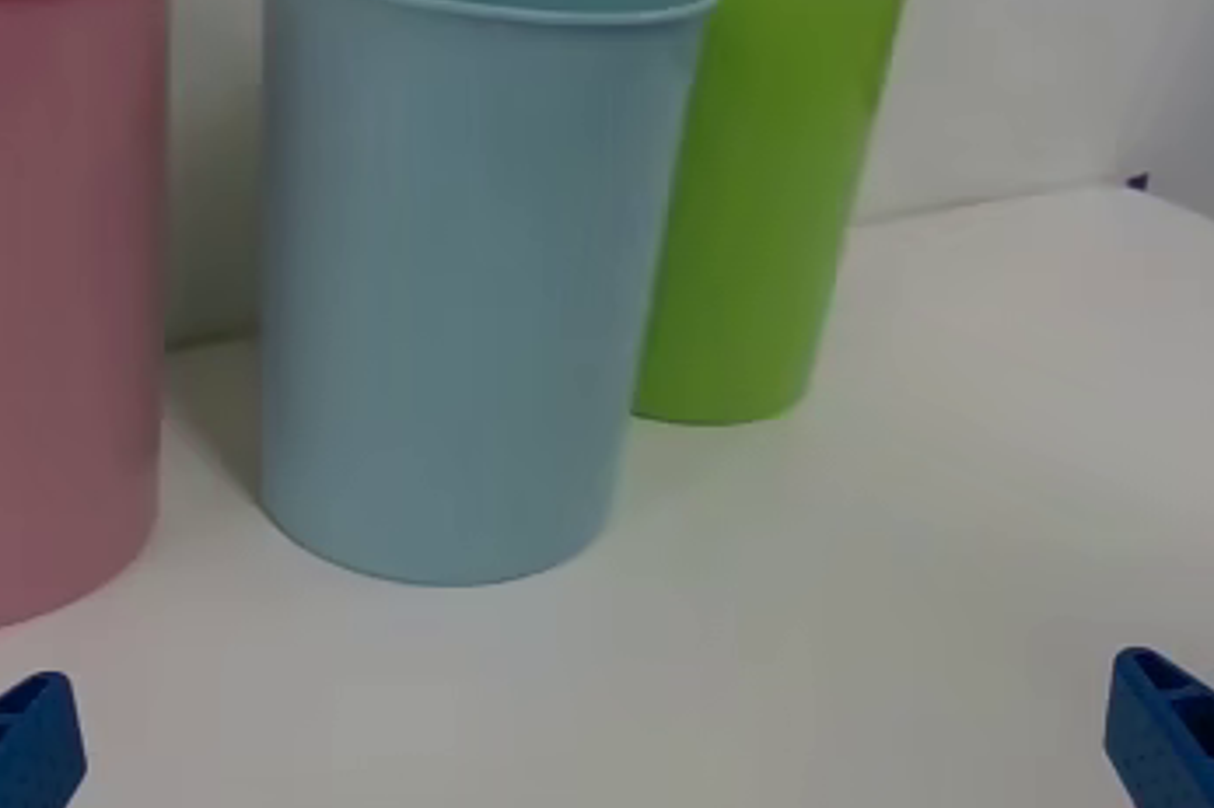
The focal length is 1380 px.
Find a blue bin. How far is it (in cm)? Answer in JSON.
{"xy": [463, 187], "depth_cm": 44.7}
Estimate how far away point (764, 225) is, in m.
0.614
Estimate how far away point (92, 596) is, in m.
0.485
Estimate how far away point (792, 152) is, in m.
0.603
